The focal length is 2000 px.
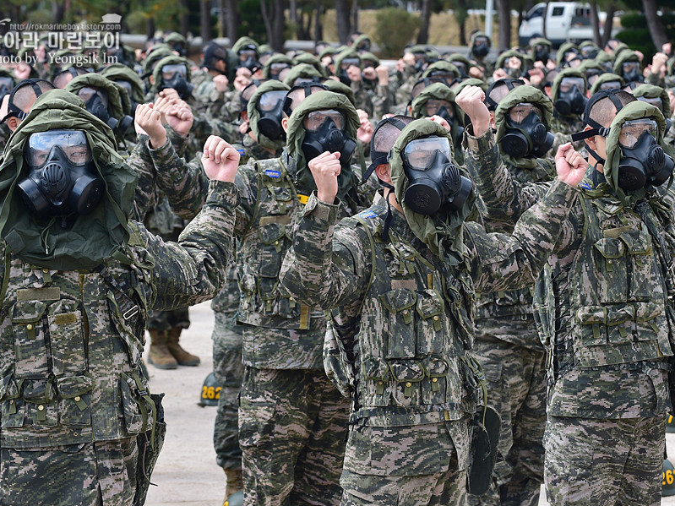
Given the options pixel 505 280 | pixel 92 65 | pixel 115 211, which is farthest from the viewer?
pixel 92 65

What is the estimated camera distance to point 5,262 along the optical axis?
7544 mm

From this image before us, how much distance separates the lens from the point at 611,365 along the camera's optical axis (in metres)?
10.5

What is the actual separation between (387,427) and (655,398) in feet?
7.22

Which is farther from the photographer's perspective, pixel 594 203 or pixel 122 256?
pixel 594 203

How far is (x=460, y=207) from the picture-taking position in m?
9.04

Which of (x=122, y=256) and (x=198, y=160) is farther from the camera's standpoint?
(x=198, y=160)

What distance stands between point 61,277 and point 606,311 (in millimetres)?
3700

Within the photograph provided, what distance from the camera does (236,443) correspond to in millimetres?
13667

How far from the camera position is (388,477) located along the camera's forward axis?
28.9 ft

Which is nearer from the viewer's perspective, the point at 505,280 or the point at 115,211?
the point at 115,211

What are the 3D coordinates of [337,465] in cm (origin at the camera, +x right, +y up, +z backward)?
(0, -125, -1176)

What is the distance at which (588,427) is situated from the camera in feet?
34.6

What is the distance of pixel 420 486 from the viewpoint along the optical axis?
8.94 m

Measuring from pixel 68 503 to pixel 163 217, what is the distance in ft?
38.1

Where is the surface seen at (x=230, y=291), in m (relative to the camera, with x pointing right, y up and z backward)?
(-0.83, -0.30, -15.40)

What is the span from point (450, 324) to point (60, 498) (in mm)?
2211

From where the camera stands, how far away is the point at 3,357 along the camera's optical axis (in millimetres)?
7732

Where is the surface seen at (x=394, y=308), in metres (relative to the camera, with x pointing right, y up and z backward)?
(0.25, -0.25, -8.88)

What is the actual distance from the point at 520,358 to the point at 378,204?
11.5 feet

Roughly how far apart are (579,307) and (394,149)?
203cm

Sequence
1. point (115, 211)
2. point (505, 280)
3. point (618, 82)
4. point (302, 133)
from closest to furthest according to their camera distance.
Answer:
point (115, 211), point (505, 280), point (302, 133), point (618, 82)

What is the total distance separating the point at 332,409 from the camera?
461 inches
